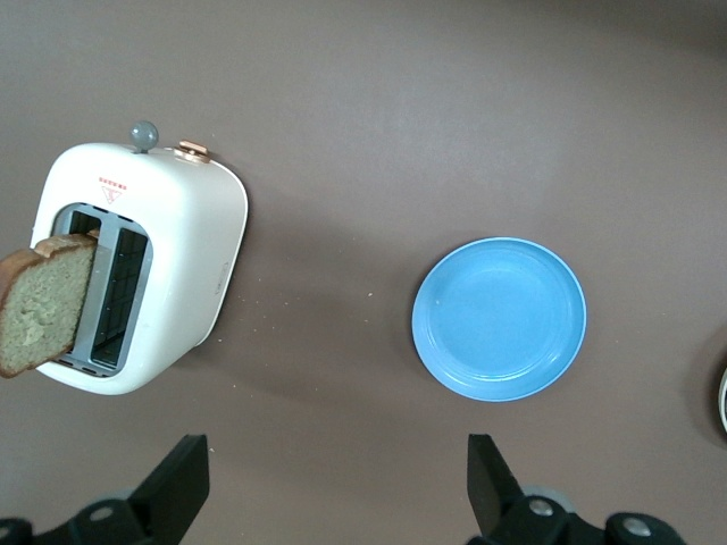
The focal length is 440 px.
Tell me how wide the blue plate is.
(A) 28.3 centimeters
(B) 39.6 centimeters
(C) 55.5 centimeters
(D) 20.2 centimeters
(D)
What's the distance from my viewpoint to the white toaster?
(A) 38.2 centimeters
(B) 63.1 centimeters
(A)
